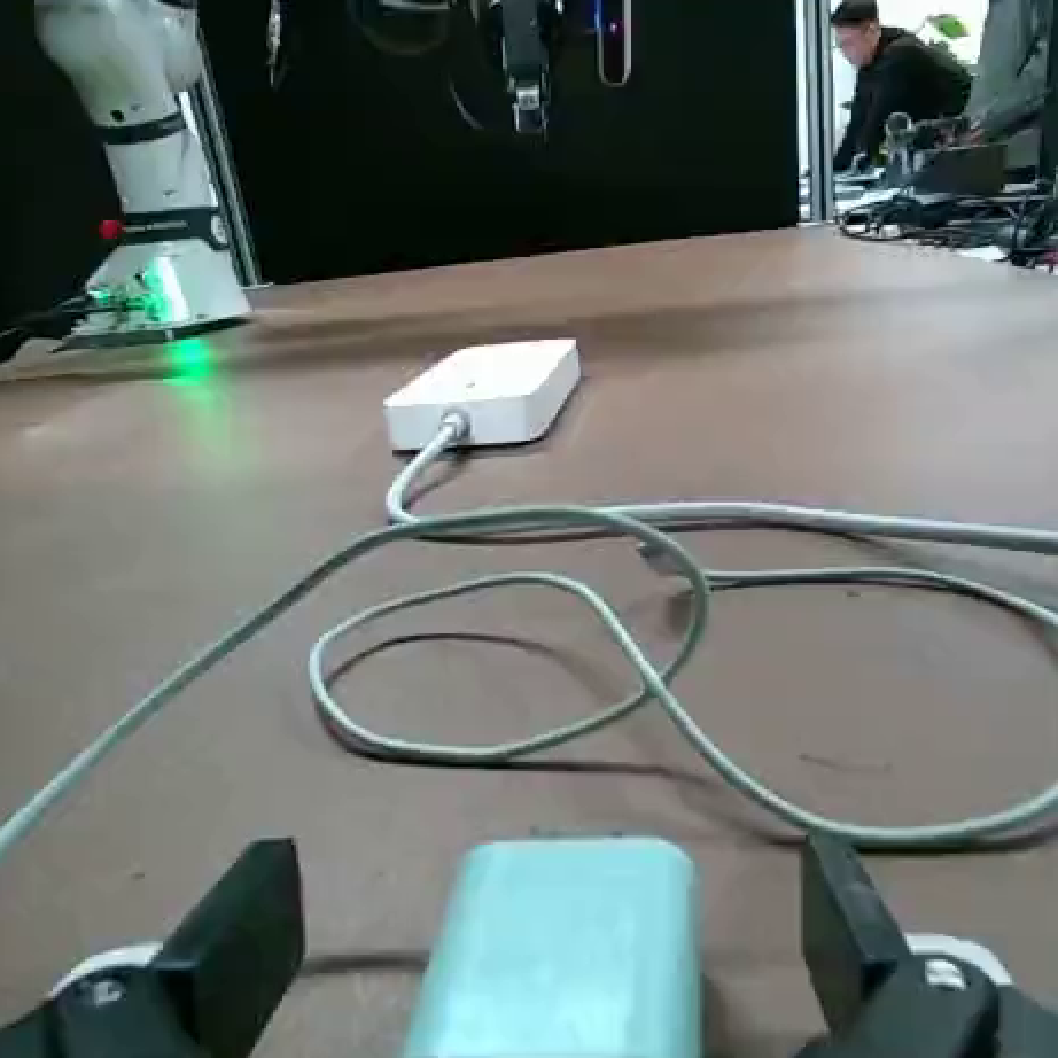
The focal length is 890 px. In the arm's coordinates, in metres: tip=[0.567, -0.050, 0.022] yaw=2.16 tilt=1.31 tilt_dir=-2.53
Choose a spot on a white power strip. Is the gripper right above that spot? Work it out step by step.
White power strip: at (508, 389)
Spot straight below the gripper: (557, 847)
Gap right in the image: about -0.045 m
Gap up in the image: about 0.355 m
Image right, in the arm's axes = (cos(yaw), sin(yaw)) = (cos(2.16), sin(2.16)) = (-0.556, 0.831)
Image up, in the arm's axes = (-sin(yaw), cos(yaw)) = (-0.831, -0.556)
Move = gap right * image right + gap up * image up = -0.045 * (-0.556, 0.831) + 0.355 * (-0.831, -0.556) = (-0.270, -0.235) m
Target = tip + move = (0.567, -0.050) + (-0.270, -0.235) = (0.297, -0.285) m
Distance to move = sqrt((-0.270)^2 + (-0.235)^2) = 0.358 m
Lined up (within 0.02 m)? 0.358 >= 0.02, so no
